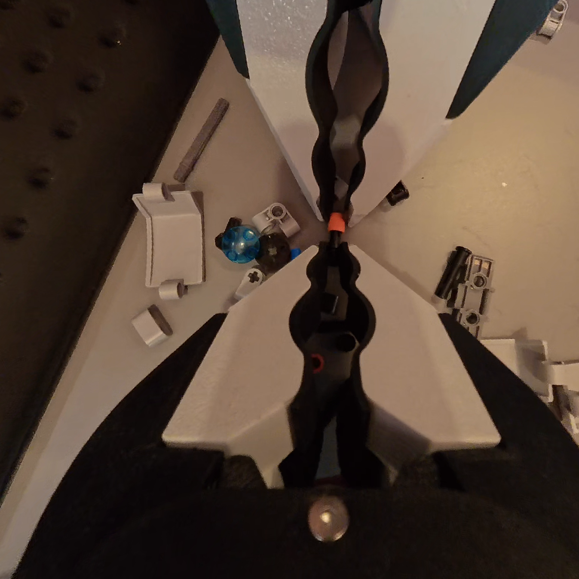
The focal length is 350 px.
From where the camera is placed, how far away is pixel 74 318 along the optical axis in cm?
15.5

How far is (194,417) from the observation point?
0.234 feet

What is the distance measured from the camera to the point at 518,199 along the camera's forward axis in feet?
0.479

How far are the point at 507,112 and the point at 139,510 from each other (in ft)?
0.648

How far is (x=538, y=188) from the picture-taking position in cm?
14.5

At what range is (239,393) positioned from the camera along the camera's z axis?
0.245ft

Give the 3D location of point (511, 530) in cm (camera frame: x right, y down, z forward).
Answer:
(3.1, 3.4, 4.6)

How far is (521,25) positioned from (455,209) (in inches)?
3.39

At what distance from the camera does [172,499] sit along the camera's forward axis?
59 mm

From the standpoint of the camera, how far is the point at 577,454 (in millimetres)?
56

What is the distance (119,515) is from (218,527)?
1.7cm

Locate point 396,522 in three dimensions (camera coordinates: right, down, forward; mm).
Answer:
(16, 33, 48)

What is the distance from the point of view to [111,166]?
0.497 feet

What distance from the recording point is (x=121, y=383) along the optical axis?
15.9 centimetres

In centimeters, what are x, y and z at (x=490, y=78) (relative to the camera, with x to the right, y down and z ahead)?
(5.2, -5.4, 8.0)
